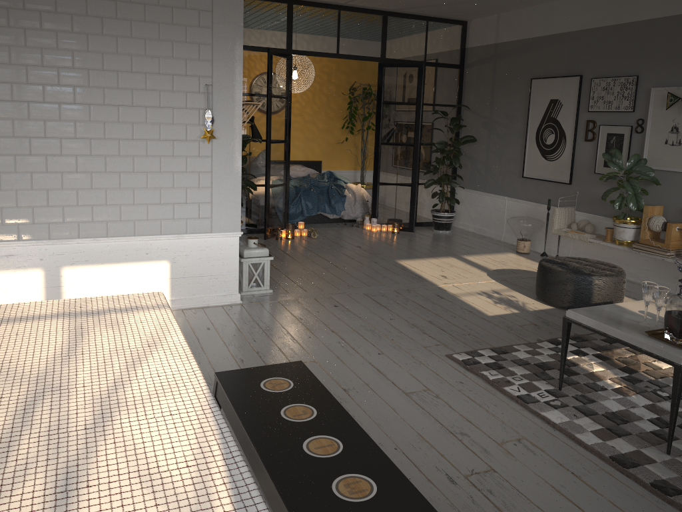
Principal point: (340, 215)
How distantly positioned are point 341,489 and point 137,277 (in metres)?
3.20

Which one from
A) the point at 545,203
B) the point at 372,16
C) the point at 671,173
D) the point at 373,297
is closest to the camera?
the point at 373,297

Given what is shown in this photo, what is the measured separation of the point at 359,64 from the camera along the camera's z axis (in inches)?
426

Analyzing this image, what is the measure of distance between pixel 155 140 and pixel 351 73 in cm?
691

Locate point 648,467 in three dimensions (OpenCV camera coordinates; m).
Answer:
(1.40, 1.14, 2.68)

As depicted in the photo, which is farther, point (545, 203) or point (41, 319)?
point (545, 203)

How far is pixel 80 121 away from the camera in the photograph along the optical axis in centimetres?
415

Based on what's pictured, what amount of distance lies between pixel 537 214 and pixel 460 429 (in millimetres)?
4849

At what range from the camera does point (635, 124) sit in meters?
6.02

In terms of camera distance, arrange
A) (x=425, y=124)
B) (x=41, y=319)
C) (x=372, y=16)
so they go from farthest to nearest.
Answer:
(x=425, y=124) → (x=372, y=16) → (x=41, y=319)

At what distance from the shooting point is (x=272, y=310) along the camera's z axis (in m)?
4.70

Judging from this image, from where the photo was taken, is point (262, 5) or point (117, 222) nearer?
point (117, 222)

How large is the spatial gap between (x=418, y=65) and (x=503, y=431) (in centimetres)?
581

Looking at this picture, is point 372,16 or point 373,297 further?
point 372,16

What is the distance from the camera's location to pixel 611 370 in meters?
3.74

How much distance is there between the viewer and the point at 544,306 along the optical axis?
16.7 ft

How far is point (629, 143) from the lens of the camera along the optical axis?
19.9 feet

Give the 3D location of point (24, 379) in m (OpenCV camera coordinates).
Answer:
(-0.87, 0.45, 1.61)

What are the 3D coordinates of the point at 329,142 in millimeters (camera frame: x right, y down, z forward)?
(-214, -1347, 10828)

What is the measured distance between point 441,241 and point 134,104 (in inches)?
182

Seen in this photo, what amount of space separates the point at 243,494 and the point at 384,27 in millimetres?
7562

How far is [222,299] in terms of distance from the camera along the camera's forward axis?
4786 millimetres

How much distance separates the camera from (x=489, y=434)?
294 centimetres
